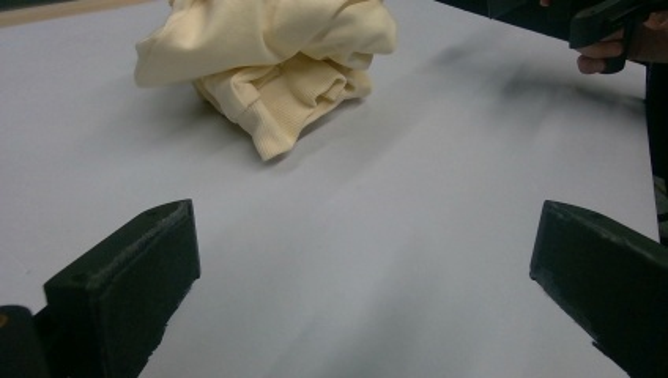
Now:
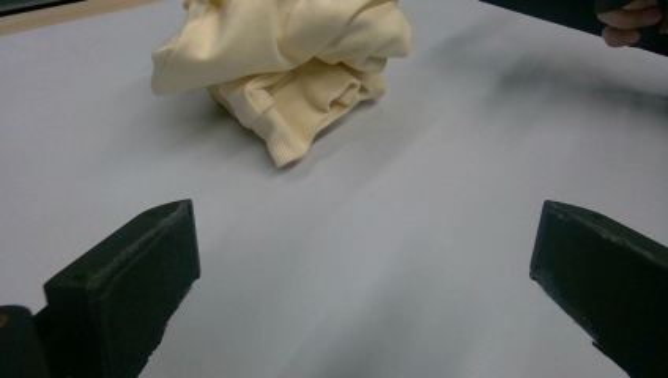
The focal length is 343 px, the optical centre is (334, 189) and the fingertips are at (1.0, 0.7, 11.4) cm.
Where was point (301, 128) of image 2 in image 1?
[287, 122]
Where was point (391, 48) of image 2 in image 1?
[376, 44]
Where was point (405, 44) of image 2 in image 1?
[390, 41]
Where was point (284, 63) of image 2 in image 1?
[270, 57]
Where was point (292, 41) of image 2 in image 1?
[278, 34]
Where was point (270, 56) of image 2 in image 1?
[256, 48]
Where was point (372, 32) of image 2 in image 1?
[357, 27]
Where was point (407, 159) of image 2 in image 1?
[393, 156]
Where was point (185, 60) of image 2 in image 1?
[169, 49]
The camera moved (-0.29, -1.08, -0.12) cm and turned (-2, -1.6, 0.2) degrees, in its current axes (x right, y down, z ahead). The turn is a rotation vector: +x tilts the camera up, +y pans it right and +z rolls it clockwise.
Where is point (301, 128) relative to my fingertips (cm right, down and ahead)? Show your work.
Same point in image 1: (287, 122)
Lens distortion: small
Without the rotation = (287, 122) rotated by (2, 1.6, -0.2) degrees = (296, 110)
Parallax in y = 110 - 128 = -18 px
Pixels from centre = 110 - 189 = -79 px
Depth = (focal length · move down - pixels from centre · move ahead) / parallax = (343 · (-1.08) - (-79) · (-0.12)) / (-18) = (-370.44 - 9.48) / (-18) = -379.92 / (-18) = 21.1 cm
Right of the camera = (x - centre x) · depth / focal length = (301 - 334) · 21.1 / 343 = -2.0 cm
Down from the camera = (y - centre y) · depth / focal length = (128 - 189) · 21.1 / 343 = -3.8 cm
Offset = (right, down, depth) - fingertips = (-2.0, -3.8, 21.1) - (1.0, 0.7, 11.4) = (-3.0, -4.5, 9.7) cm
Is that point where the fingertips would close? no
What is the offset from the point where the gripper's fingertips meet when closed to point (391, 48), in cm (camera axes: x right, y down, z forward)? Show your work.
Same point in image 1: (376, 44)
Lens distortion: small
Without the rotation = (376, 44) rotated by (2, 1.6, -0.2) degrees = (386, 29)
Parallax in y = 29 - 48 = -19 px
Pixels from centre = 29 - 189 = -160 px
Depth = (focal length · move down - pixels from centre · move ahead) / parallax = (343 · (-1.08) - (-160) · (-0.12)) / (-19) = (-370.44 - 19.2) / (-19) = -389.64 / (-19) = 20.5 cm
Right of the camera = (x - centre x) · depth / focal length = (391 - 334) · 20.5 / 343 = 3.4 cm
Down from the camera = (y - centre y) · depth / focal length = (48 - 189) · 20.5 / 343 = -8.4 cm
Offset = (right, down, depth) - fingertips = (3.4, -8.4, 20.5) - (1.0, 0.7, 11.4) = (2.4, -9.1, 9.1) cm
Is that point where the fingertips would close? no
